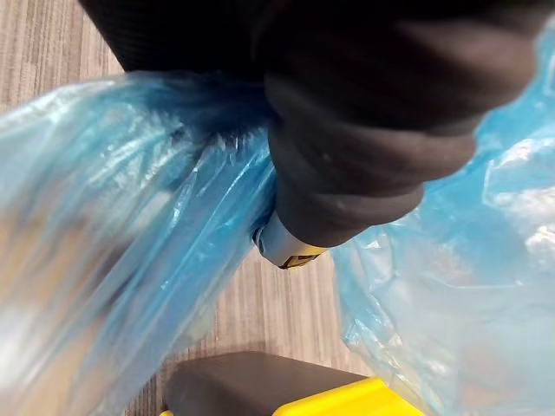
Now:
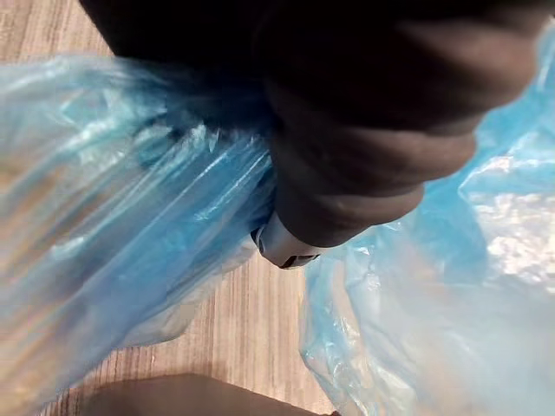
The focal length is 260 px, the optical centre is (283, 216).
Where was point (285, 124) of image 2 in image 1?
on the gripper
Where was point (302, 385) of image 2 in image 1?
[347, 360]
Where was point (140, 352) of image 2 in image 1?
[206, 334]
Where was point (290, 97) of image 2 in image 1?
on the gripper
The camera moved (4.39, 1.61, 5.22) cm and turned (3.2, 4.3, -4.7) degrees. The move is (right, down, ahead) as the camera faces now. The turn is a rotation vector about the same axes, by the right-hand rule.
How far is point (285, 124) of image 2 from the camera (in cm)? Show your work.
In image 1: it moves with the camera, so can't triangulate
Depth: about 8.2 cm
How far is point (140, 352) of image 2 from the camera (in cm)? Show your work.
In image 1: (206, 334)
Lens distortion: small
Without the rotation = (206, 334) rotated by (-3.2, -4.3, 4.7) degrees = (171, 348)
Parallax in x = 171 - 140 = 31 px
Pixels from centre = 171 - 283 = -112 px
Depth = (focal length * move right - pixels from centre * move ahead) / parallax = (260 * 4.39 - (-112) * 5.22) / 31 = (1141.4 - (-584.64)) / 31 = 1726.04 / 31 = 55.7 cm
